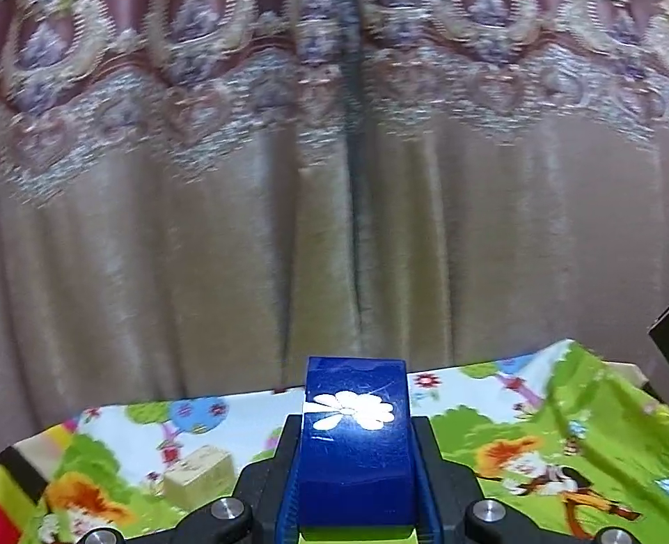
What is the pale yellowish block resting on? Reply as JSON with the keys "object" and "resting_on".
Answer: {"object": "pale yellowish block", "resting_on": "colourful cartoon-print cloth"}
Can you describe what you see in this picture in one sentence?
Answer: My gripper has a shiny blue block with a white flower-like mark between its black fingers, in front of a colourful cartoon-print cloth with a pale block on it and long beige curtains behind.
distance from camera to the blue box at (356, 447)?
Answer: ~3.8 inches
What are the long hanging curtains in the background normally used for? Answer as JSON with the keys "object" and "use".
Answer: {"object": "curtains", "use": "covering a window to block light and give privacy"}
